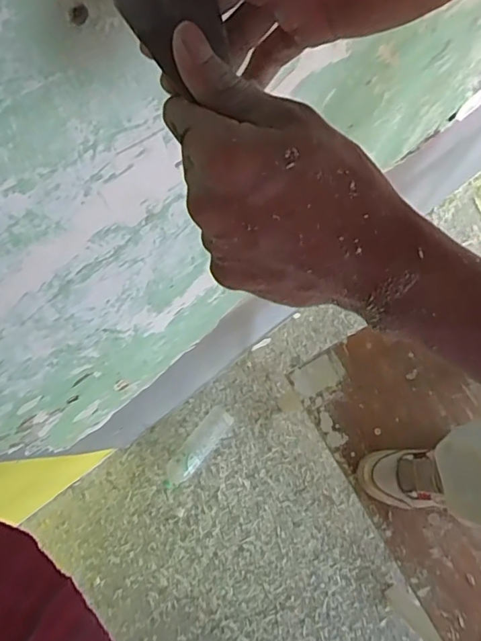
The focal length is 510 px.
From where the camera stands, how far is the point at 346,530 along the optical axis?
1.789m

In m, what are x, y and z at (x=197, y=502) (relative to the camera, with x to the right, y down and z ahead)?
(-0.149, 0.637, 1.802)

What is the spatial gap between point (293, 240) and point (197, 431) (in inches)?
64.95

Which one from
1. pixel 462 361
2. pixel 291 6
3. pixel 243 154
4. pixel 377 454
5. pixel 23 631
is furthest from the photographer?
pixel 377 454

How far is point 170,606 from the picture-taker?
1.746m

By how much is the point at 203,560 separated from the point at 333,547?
0.453 metres

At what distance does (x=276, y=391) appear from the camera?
1853 mm

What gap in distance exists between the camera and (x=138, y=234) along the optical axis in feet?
1.631

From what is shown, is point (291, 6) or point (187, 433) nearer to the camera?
point (291, 6)

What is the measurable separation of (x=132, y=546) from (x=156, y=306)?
4.417 feet

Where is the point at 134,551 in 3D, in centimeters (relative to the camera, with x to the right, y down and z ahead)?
(-36.7, 79.9, 178.1)

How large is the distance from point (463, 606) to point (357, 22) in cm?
107.1

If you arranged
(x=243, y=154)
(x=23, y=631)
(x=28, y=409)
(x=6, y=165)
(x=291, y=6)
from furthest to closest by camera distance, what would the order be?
(x=28, y=409)
(x=23, y=631)
(x=6, y=165)
(x=291, y=6)
(x=243, y=154)

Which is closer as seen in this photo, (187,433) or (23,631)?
(23,631)

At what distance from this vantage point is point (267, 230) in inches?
8.56

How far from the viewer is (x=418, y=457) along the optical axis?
946mm

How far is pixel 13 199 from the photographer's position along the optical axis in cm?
33.0

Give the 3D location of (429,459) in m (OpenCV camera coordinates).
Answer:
(0.342, 0.252, 0.929)

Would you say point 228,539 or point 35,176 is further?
point 228,539

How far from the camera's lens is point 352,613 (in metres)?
1.767

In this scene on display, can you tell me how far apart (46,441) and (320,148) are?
88.6 centimetres

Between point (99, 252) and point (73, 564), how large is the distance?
5.375ft

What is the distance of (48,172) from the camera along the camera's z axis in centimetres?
33.1
